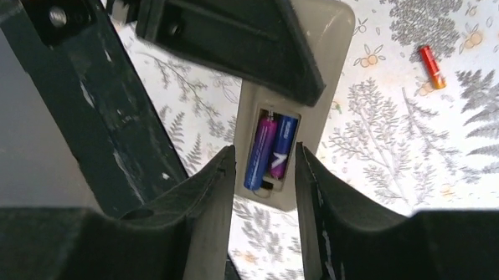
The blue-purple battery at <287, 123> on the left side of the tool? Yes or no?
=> no
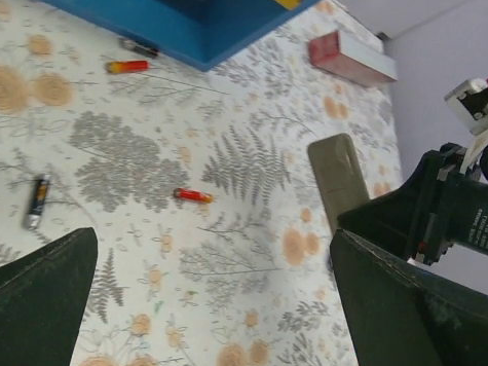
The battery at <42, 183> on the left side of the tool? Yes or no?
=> yes
